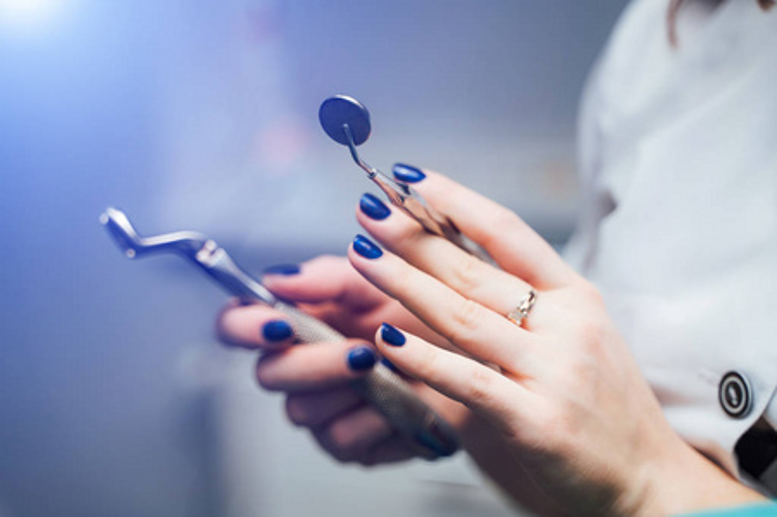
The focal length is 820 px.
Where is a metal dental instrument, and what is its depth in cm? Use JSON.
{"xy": [304, 326], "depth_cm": 33.4}
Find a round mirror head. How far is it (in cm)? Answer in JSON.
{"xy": [345, 118], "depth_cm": 29.0}
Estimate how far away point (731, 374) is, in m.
0.399
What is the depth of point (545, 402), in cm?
33.2
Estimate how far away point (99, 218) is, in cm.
32.4
